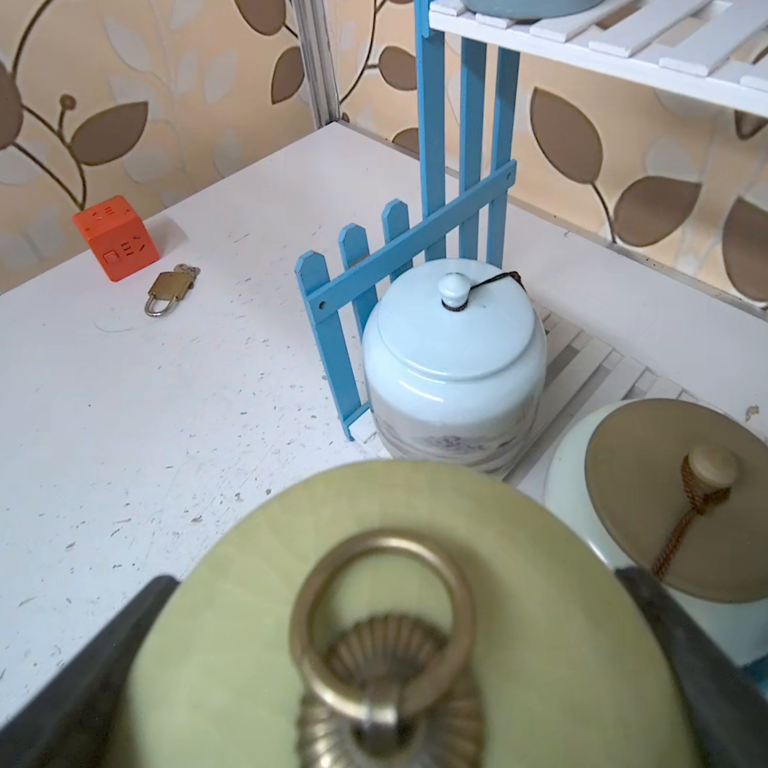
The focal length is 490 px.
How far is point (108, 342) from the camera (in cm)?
51.4
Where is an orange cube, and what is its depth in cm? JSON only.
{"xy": [116, 235], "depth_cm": 55.3}
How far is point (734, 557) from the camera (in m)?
0.216
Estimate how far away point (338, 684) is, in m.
0.065
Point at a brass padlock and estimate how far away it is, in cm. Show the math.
Position in the image: (167, 289)
Edges: (148, 315), (188, 265)
Apparent span = √((188 - 148)² + (315 - 265)²) = 64 px
Real span ≈ 7.0 cm
Distance from the camera = focal length × real span / apparent span = 490 × 7.0 / 64 = 53.6 cm
